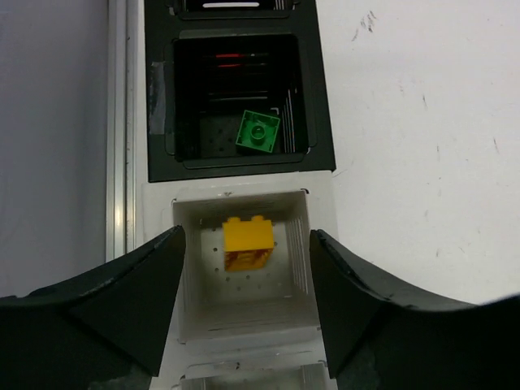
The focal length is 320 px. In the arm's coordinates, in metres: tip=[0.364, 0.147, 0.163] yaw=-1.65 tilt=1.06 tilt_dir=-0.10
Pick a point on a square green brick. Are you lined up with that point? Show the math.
Square green brick: pixel (258, 127)
Going straight down, the gripper lands at: (246, 238)
Offset right in the image: about 0.007 m
Offset up in the image: about 0.099 m
Image right, in the arm's axes = (cos(yaw), sin(yaw)) = (cos(-1.65), sin(-1.65)) = (-0.079, -0.997)
Image up, in the arm's axes = (-sin(yaw), cos(yaw)) = (0.997, -0.079)
Move = offset right * image right + offset up * image up = 0.007 * (-0.079, -0.997) + 0.099 * (0.997, -0.079) = (0.098, -0.015) m
New position = tip + move = (0.364, 0.147) + (0.098, -0.015) = (0.462, 0.132) m
Length of the move = sqrt(0.098^2 + (-0.015)^2) = 0.099 m
Lined up (within 0.02 m)? 0.099 >= 0.02, so no
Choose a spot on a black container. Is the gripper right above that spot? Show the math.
Black container: pixel (221, 62)
Going straight down, the gripper lands at: (246, 238)
Offset right in the image: about -0.020 m
Offset up in the image: about 0.119 m
Image right, in the arm's axes = (cos(yaw), sin(yaw)) = (cos(-1.65), sin(-1.65)) = (-0.079, -0.997)
Image up, in the arm's axes = (-sin(yaw), cos(yaw)) = (0.997, -0.079)
Move = offset right * image right + offset up * image up = -0.020 * (-0.079, -0.997) + 0.119 * (0.997, -0.079) = (0.120, 0.011) m
New position = tip + move = (0.364, 0.147) + (0.120, 0.011) = (0.484, 0.158) m
Length of the move = sqrt(0.120^2 + 0.011^2) = 0.121 m
Lined up (within 0.02 m)? 0.121 >= 0.02, so no
